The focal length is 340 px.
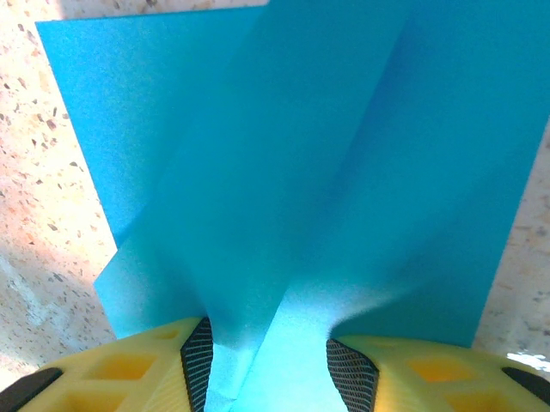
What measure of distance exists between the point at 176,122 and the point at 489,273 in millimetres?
68

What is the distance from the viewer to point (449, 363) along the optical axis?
67 millimetres

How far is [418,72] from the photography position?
5.1cm

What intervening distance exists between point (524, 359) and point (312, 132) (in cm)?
6.8

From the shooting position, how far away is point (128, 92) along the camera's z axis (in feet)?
0.225

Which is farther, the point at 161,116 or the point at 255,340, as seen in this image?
the point at 255,340

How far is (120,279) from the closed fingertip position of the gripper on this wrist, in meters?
0.048

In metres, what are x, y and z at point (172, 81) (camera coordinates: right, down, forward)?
(-0.020, -0.024, 0.064)

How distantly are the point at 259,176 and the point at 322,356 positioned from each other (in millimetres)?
51

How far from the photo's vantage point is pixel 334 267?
0.073m

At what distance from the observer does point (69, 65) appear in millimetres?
70

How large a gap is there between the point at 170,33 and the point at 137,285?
66 mm

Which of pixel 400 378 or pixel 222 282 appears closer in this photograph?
pixel 400 378

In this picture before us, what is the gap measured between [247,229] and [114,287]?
0.050 meters

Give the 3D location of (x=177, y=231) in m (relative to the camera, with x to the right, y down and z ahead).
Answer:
(-0.024, 0.005, 0.081)

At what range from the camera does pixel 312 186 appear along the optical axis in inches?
2.57

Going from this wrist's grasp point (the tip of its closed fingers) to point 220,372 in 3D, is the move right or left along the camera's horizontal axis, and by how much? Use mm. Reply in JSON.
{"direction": "left", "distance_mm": 19}

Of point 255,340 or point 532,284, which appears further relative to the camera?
point 255,340

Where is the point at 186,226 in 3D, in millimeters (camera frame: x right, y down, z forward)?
(-21, 4, 79)

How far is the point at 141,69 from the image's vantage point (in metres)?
0.065

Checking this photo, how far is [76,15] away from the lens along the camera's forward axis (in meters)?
0.064

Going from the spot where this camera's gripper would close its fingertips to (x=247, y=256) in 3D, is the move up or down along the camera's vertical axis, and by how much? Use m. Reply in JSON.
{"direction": "up", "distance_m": 0.024}

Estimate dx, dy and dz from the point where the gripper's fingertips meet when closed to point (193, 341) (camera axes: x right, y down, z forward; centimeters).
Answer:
(-2.1, -0.4, -1.5)

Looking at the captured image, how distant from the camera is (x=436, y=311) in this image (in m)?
0.071
